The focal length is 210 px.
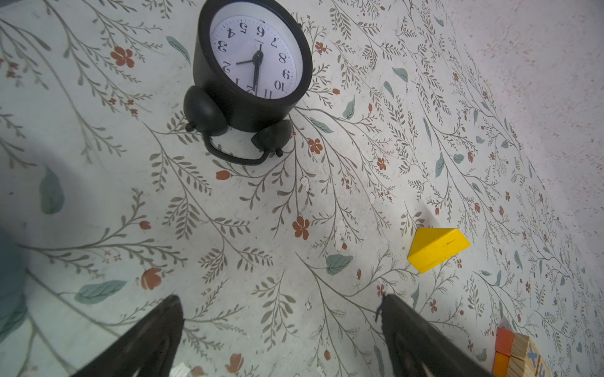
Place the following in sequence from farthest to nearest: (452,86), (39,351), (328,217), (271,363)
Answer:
(452,86) → (328,217) → (271,363) → (39,351)

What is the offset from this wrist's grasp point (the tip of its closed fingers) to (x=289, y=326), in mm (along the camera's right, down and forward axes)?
(5, 56, 78)

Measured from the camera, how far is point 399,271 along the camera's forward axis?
23.3cm

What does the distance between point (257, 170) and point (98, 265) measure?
0.388 feet

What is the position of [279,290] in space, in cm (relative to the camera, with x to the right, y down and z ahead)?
(-0.4, 8.0, 17.3)

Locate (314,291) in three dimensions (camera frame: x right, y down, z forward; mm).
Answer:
(26, 87, 186)

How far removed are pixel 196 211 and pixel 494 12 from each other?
1.868ft

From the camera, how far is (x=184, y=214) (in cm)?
15.2

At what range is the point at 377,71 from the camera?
26.8 cm

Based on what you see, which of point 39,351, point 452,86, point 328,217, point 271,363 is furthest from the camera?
point 452,86

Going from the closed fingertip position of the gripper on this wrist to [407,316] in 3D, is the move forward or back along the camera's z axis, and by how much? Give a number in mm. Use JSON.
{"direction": "back", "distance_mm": 17}

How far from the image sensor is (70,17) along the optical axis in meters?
0.140

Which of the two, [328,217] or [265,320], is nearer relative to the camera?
[265,320]

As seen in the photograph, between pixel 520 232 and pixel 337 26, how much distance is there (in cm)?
44.8

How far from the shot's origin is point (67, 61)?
13.6 centimetres

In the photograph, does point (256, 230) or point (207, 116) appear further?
point (256, 230)

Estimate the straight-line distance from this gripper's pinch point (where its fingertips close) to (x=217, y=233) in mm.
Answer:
84

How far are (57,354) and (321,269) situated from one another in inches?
6.91

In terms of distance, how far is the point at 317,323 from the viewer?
183 mm

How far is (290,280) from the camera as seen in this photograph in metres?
0.178

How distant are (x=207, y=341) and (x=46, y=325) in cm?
8.8

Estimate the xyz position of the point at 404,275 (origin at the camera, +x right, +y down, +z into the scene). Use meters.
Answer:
(0.134, 0.093, 0.236)

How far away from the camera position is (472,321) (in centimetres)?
27.6

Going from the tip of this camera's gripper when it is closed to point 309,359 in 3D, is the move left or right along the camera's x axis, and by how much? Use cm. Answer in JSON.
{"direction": "right", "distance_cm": 2.2}

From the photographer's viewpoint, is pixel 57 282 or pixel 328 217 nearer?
pixel 57 282

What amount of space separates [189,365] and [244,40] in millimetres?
219

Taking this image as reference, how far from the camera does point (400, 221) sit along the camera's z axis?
0.246 m
